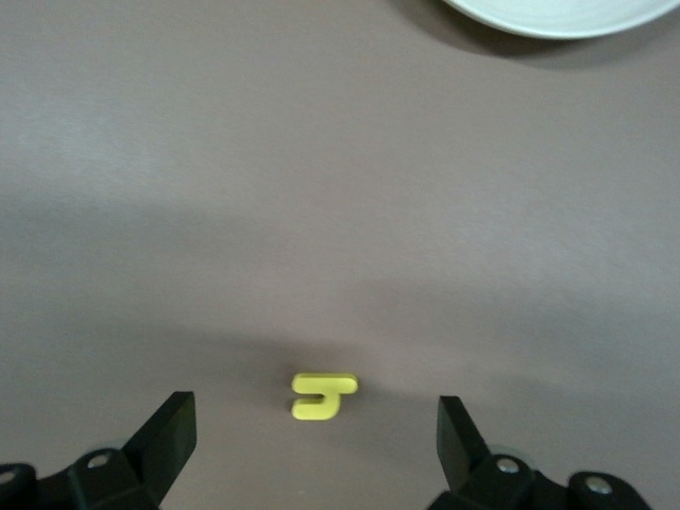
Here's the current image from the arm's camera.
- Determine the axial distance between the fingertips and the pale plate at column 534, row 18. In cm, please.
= 5.2
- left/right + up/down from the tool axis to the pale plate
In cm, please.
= 10.4 to the right and 17.7 up
